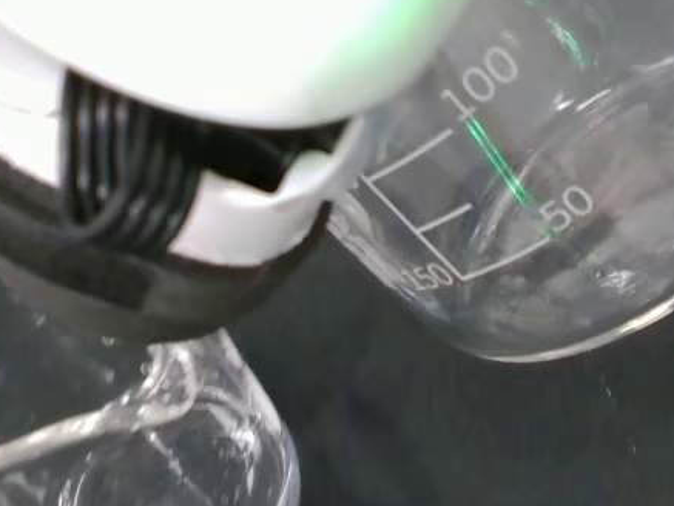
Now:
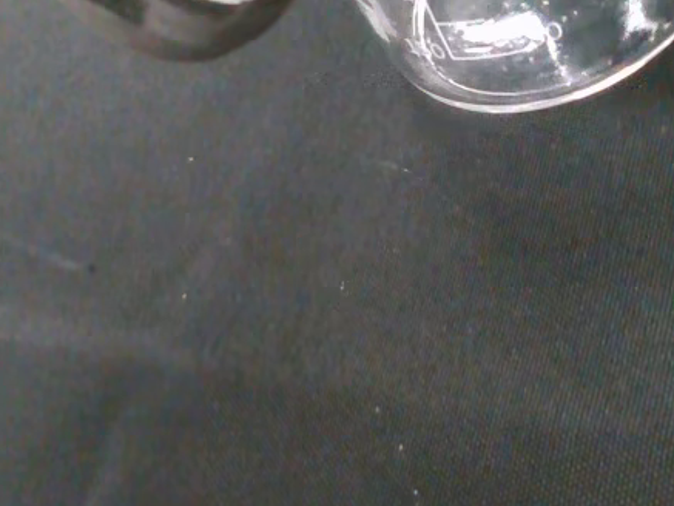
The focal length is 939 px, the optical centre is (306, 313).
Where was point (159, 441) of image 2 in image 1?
[403, 338]
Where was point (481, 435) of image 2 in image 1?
[644, 342]
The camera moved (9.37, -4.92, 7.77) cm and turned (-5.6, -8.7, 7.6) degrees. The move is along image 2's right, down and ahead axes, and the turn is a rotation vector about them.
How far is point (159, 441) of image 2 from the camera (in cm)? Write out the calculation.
Same point in image 1: (403, 338)
Lens distortion: small
With the camera's turn undone = (403, 338) rotated by (5.6, 8.7, -7.6) degrees = (547, 222)
Shift in x = 547 - 159 = 388 px
Pixels from centre = 547 - 306 = 241 px
Depth = (focal length × move right - pixels from centre × move ahead) / shift = (939 × 9.37 - 241 × 7.77) / 388 = (8798.43 - 1872.57) / 388 = 6925.86 / 388 = 17.9 cm
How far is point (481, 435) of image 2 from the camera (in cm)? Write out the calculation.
Same point in image 1: (644, 342)
Lens distortion: small
With the camera's turn undone = (644, 342) rotated by (5.6, 8.7, -7.6) degrees = (812, 191)
Shift in x = 812 - 481 = 331 px
Pixels from centre = 812 - 306 = 506 px
Depth = (focal length × move right - pixels from centre × move ahead) / shift = (939 × 9.37 - 506 × 7.77) / 331 = (8798.43 - 3931.62) / 331 = 4866.81 / 331 = 14.7 cm
